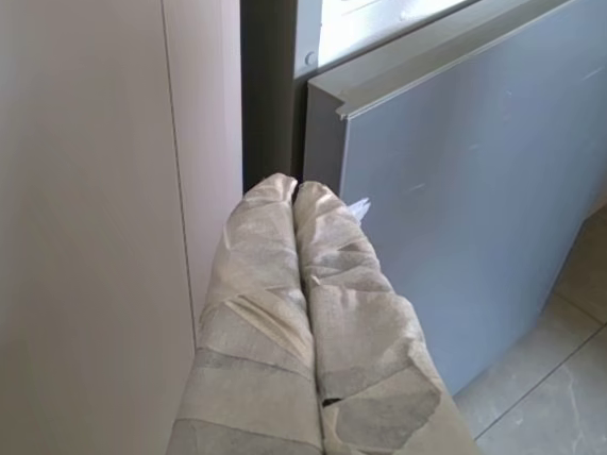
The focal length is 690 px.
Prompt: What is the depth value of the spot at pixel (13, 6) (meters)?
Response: 0.380 m

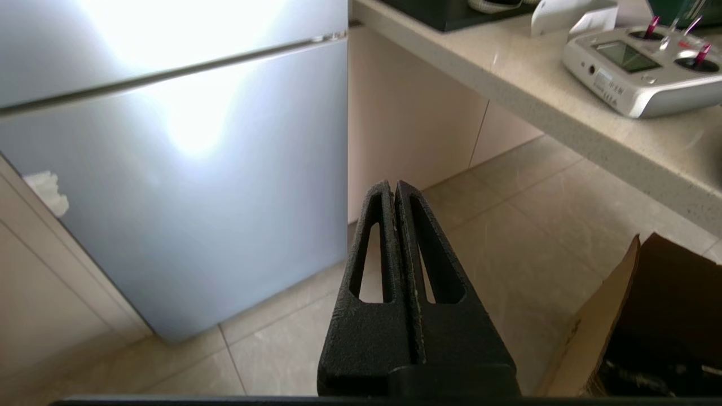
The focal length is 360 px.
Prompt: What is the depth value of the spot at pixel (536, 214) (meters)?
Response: 1.483 m

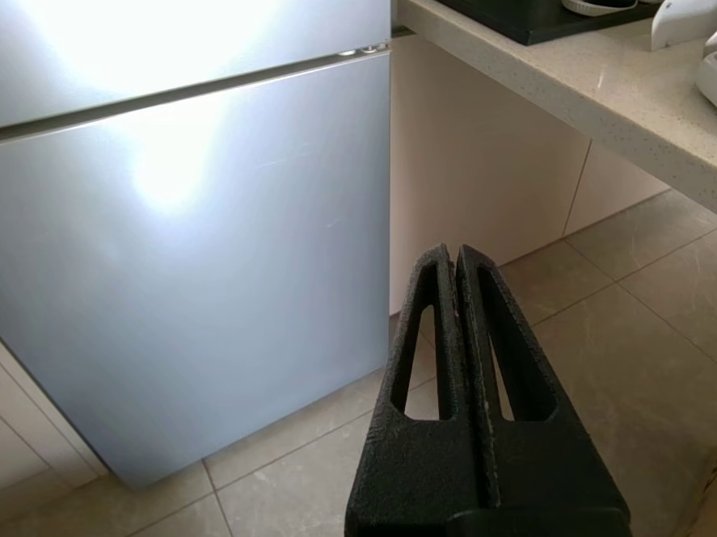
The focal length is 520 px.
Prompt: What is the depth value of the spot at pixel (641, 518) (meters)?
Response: 1.005 m

